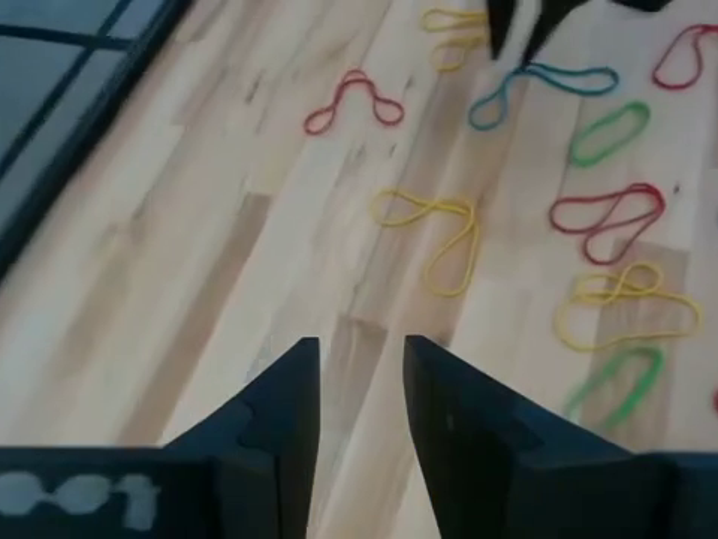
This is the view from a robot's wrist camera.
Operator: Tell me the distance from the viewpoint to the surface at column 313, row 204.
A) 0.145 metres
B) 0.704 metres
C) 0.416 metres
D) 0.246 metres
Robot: C
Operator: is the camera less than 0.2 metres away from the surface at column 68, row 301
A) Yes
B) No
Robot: B
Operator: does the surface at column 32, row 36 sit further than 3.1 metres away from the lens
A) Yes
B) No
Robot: B
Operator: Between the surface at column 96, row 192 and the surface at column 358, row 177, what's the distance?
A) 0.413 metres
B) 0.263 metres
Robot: B
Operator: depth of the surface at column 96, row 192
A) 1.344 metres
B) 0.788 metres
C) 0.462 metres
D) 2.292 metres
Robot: C
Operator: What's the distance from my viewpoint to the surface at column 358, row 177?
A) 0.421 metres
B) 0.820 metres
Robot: A
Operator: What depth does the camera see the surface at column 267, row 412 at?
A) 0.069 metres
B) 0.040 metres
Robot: A
